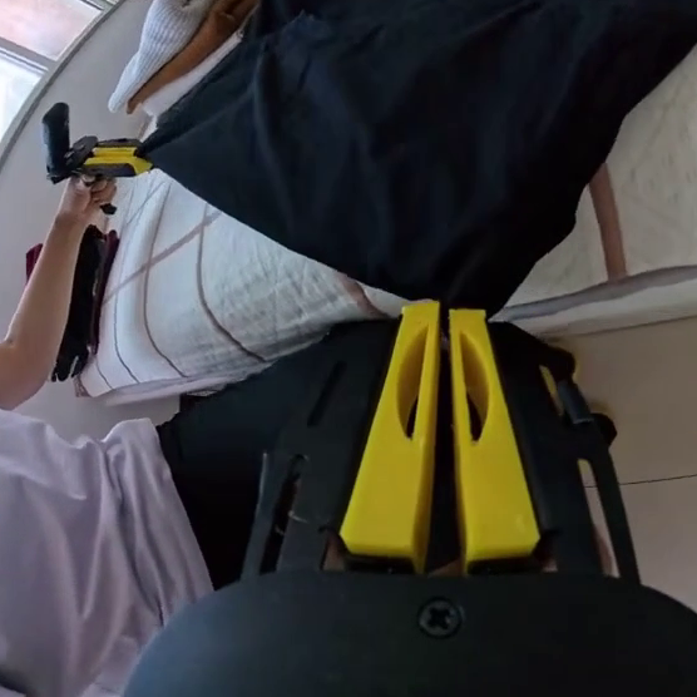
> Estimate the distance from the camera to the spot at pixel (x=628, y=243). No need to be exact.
6 inches
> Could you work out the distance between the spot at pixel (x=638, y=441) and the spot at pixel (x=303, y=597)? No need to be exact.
28 inches
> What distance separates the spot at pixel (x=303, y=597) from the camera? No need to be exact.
2 inches
